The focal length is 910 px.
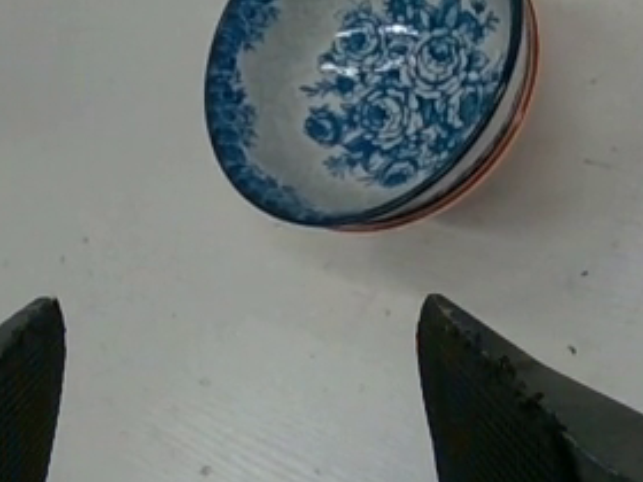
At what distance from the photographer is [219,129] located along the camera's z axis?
12.33 inches

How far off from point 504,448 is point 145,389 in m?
0.306

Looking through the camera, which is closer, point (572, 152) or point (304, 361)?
point (572, 152)

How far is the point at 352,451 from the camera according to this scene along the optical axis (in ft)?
1.134

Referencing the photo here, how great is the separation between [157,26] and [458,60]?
16.9 cm

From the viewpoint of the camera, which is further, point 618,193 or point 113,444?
point 113,444

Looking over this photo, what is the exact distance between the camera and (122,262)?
15.97 inches

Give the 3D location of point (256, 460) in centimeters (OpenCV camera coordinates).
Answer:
(-2.7, 8.6, 36.2)

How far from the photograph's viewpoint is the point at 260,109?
12.92 inches

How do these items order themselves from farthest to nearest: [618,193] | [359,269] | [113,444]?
[113,444]
[359,269]
[618,193]

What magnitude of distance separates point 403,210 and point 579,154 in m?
0.091

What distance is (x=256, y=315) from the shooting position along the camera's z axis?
1.221 ft

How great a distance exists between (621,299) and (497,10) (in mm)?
106

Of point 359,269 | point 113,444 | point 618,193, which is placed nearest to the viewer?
point 618,193

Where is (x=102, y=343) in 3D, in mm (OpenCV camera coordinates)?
(-99, 46, 404)

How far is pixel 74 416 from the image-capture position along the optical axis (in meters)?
0.404

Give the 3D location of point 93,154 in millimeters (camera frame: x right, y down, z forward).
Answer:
(-110, -41, 424)

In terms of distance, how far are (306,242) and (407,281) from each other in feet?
0.151

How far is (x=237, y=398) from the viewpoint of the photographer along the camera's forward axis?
37.0 cm

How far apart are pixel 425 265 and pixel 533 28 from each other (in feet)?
0.340

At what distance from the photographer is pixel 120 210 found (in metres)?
0.412

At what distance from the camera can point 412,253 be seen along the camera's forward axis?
347mm
